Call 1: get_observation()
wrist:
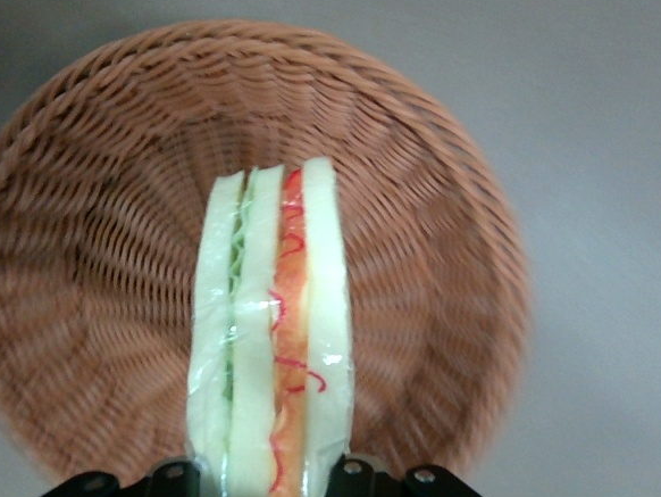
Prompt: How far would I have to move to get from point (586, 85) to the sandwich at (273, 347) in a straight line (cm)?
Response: 23.1

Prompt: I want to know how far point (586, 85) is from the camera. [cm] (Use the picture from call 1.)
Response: 24.5

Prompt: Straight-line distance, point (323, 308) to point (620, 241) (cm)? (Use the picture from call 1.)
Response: 22.0

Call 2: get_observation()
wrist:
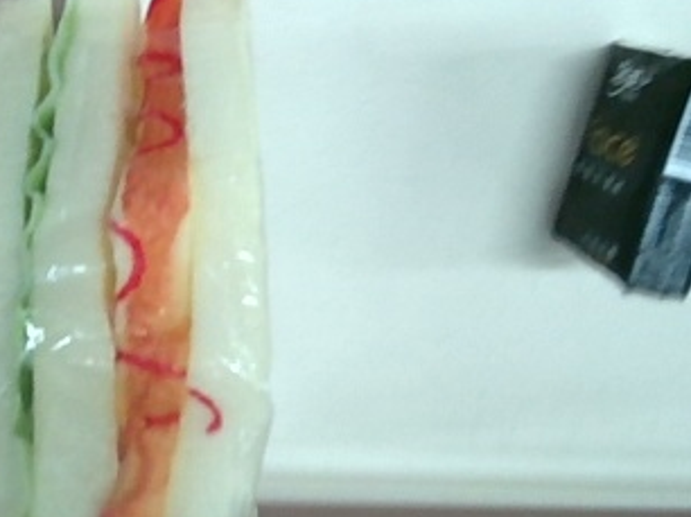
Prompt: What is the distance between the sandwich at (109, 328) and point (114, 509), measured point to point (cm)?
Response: 2.5

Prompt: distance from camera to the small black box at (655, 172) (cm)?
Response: 28.8

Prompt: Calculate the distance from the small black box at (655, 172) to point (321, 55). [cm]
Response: 11.3

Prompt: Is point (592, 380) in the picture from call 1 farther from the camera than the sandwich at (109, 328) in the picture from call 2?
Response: Yes.

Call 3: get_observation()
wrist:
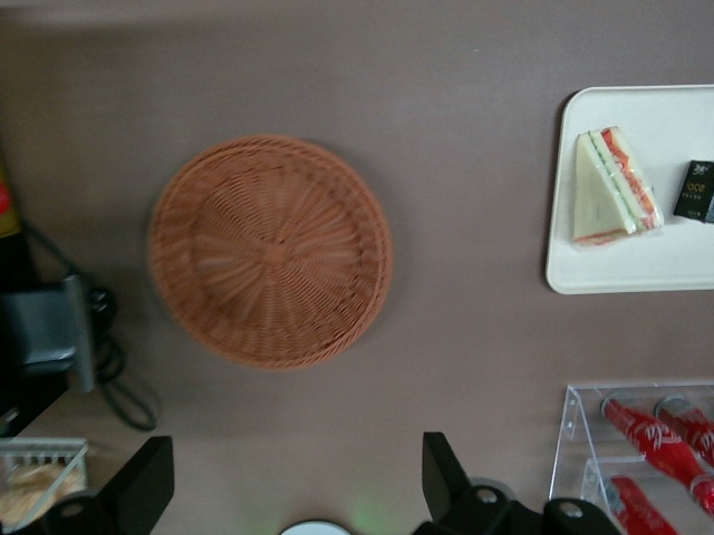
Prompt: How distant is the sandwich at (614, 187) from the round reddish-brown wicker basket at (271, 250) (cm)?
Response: 42.0

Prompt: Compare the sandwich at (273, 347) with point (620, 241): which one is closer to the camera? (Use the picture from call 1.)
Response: sandwich at (273, 347)

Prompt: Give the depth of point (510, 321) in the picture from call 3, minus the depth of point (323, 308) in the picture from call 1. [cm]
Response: 48.2

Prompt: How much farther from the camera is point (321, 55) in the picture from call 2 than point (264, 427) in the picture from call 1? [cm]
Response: 17.7

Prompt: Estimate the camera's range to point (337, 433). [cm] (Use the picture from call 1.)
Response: 12.2

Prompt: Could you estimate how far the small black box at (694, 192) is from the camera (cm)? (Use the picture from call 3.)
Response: 54.8

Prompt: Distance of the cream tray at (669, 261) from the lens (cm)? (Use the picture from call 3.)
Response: 59.6

